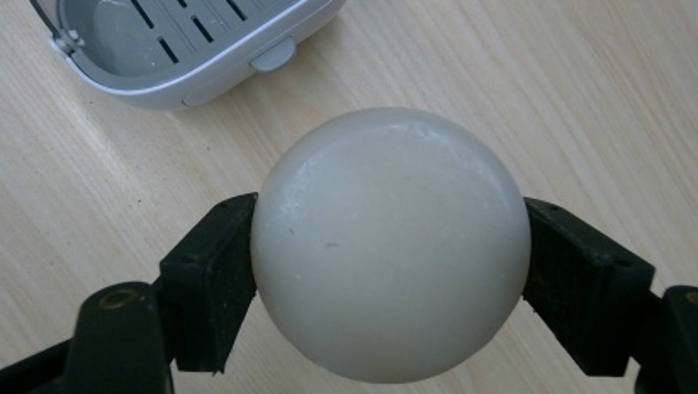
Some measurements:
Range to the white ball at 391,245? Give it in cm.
7.7
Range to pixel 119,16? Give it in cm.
14.9
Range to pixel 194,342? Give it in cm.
6.8
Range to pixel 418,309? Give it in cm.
7.9
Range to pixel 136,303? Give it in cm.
6.2
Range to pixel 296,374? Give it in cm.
19.4
